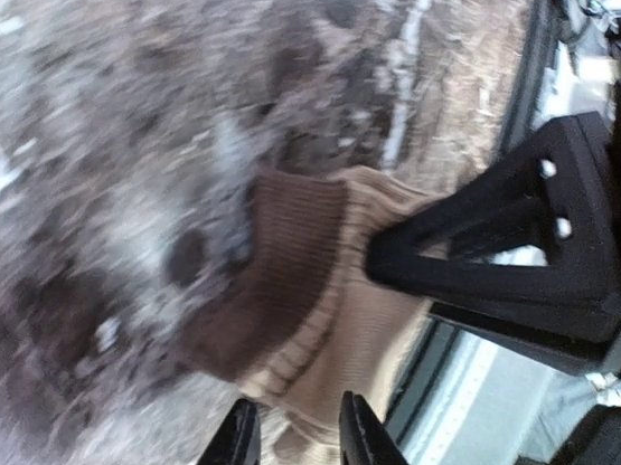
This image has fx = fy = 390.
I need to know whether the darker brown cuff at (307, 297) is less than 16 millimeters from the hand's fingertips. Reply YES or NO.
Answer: NO.
